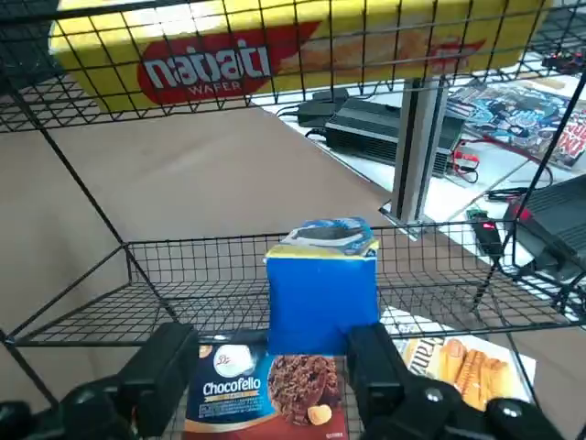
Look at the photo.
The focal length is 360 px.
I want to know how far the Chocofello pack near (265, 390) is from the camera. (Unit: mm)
355 mm.
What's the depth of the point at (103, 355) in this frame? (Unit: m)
0.468 m.
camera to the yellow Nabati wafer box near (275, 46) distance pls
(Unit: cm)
14.1 cm.
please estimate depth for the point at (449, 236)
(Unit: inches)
21.5 in.
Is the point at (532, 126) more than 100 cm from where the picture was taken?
No.
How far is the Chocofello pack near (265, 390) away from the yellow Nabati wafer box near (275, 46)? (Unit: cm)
32.1 cm.
